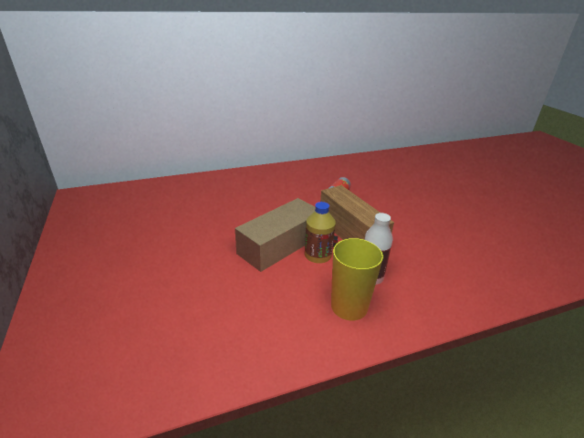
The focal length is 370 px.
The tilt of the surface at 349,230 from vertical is 0°.
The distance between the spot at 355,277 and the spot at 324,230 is 18.0 centimeters.
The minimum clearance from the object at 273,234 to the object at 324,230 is 1.1 centimeters.
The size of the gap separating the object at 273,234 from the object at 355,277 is 15.6 centimeters.
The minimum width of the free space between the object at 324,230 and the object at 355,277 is 9.7 centimeters.
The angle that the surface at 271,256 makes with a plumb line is 0°.
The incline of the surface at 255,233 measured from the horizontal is 0°.
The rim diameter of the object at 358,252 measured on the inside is 8.5 centimeters.
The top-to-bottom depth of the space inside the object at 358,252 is 13.3 centimeters.
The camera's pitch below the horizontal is 33°.
